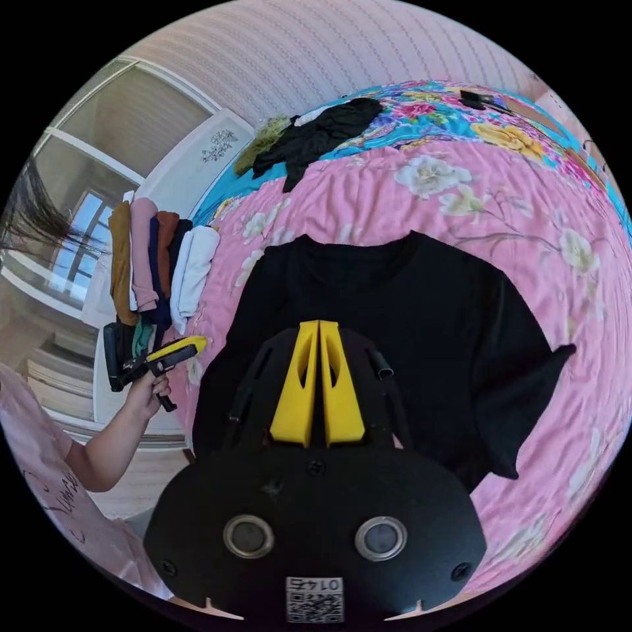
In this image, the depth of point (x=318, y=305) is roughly 239 mm.
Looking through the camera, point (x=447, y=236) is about 168 mm away.
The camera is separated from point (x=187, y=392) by 372 mm.
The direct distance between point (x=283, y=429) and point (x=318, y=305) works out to 190 mm.
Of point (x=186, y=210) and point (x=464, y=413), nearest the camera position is point (x=464, y=413).
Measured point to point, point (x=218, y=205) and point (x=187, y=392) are 875 mm apart.
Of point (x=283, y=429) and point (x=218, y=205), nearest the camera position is point (x=283, y=429).
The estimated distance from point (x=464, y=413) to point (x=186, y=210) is 1461 mm.
